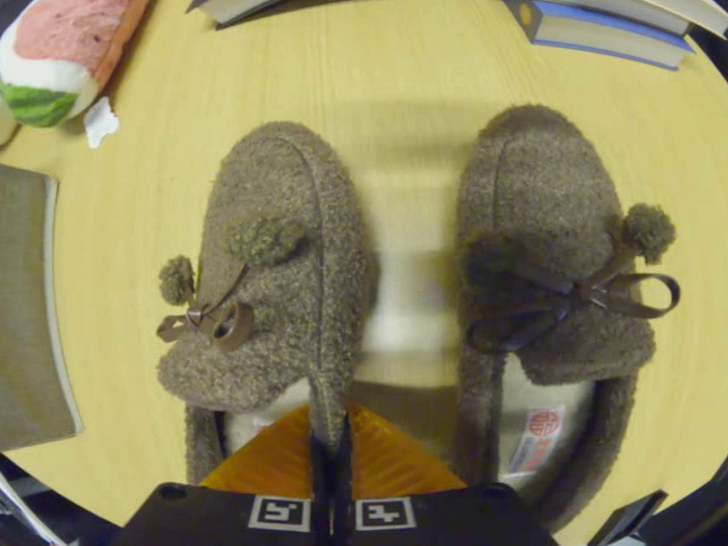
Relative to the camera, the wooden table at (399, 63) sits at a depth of 19.2 cm.
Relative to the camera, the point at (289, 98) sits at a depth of 20.0 cm.
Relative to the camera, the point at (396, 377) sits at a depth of 17.1 cm.
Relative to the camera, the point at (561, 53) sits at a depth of 17.7 cm.
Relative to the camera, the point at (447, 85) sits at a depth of 18.7 cm.
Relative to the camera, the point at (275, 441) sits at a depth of 10.6 cm.
